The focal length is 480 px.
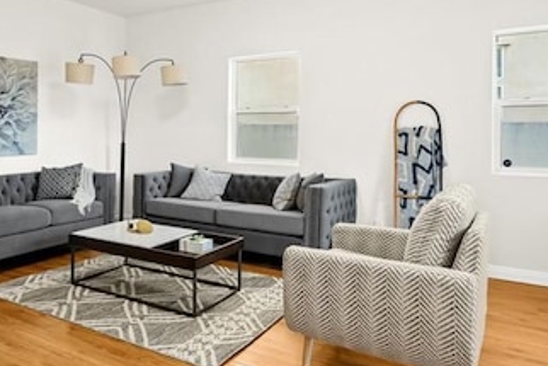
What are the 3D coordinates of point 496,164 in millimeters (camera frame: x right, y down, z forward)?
(1872, -179, 4157)

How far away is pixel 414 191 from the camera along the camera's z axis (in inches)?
172

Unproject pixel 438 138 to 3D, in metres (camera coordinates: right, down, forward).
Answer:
(1.44, -0.41, 4.28)

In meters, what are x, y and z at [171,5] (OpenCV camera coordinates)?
(-1.28, -2.21, 5.64)

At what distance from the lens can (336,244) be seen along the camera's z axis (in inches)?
122

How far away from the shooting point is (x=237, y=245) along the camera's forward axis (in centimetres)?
354

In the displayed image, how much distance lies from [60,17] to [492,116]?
15.4ft

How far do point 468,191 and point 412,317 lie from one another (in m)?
0.91

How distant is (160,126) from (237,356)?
387 centimetres

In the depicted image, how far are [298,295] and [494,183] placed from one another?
2.47 metres

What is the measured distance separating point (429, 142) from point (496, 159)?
1.79ft

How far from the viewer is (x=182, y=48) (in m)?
5.73

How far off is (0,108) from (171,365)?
142 inches

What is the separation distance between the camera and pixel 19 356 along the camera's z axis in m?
2.60

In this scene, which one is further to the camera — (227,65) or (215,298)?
(227,65)

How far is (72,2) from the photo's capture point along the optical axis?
536 cm

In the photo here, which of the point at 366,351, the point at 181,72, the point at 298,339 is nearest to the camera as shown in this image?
the point at 366,351

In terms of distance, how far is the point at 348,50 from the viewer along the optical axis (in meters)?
4.70

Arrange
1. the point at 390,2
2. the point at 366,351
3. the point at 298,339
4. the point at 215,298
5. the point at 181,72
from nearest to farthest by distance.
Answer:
the point at 366,351
the point at 298,339
the point at 215,298
the point at 390,2
the point at 181,72

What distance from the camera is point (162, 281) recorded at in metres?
3.85

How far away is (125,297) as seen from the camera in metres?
3.48

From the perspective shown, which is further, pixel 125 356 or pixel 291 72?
pixel 291 72

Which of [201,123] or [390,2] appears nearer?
[390,2]
